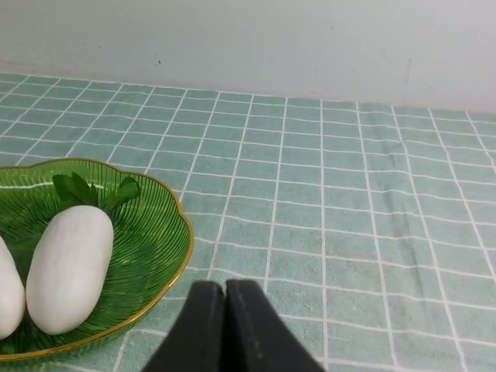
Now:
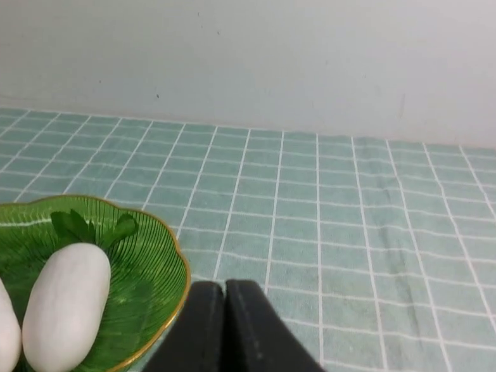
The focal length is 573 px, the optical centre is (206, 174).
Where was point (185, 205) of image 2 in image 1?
[188, 169]
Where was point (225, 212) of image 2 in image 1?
[228, 177]
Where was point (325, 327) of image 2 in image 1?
[329, 288]
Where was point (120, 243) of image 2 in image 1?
[123, 206]
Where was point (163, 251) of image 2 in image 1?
[166, 214]
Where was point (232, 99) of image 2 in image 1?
[235, 65]
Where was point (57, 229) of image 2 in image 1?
[59, 191]
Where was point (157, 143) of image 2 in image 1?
[159, 109]
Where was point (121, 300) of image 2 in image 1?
[125, 261]
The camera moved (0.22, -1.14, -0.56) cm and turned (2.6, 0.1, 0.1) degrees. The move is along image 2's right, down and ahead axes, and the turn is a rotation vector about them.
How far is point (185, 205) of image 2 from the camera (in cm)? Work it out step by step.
Match in image 1: (188, 169)
Lens distortion: small
With the camera's turn undone = (188, 169) rotated by (-2.6, -0.1, -0.1) degrees = (187, 195)
Parallax in y = 195 - 205 = -10 px
Pixels from centre = 195 - 174 = 21 px
Depth = (focal length * move down - pixels from centre * move ahead) / parallax = (573 * (-1.14) - 21 * (-0.56)) / (-10) = (-653.22 - (-11.76)) / (-10) = -641.46 / (-10) = 64.1 cm
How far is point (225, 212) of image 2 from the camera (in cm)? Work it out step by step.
Match in image 1: (228, 177)
Lens distortion: small
With the camera's turn undone = (228, 177) rotated by (-2.6, -0.1, -0.1) degrees = (227, 203)
Parallax in y = 203 - 212 = -9 px, too small to triangulate
Depth ~ 63.2 cm
